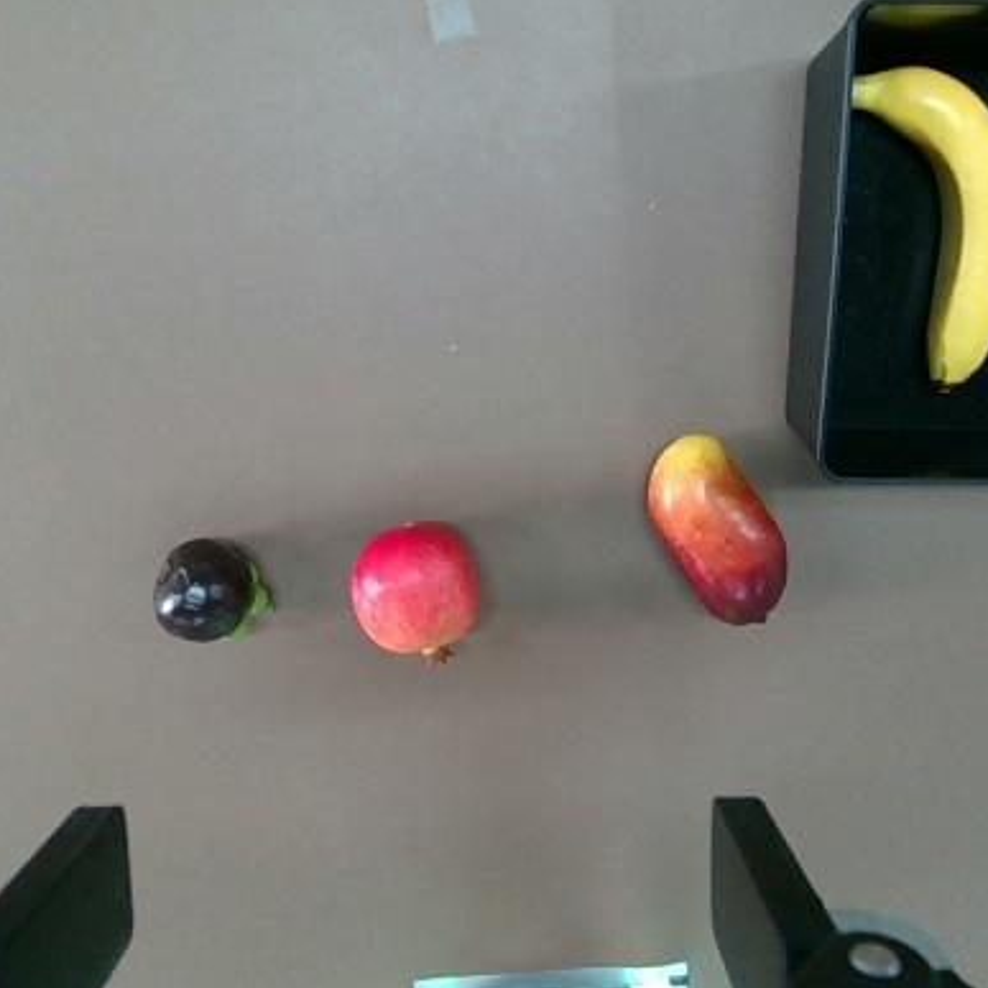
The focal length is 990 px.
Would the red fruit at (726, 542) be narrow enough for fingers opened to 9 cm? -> Yes.
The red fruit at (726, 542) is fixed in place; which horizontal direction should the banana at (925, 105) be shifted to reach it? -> Left.
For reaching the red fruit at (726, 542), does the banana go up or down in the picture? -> Down.
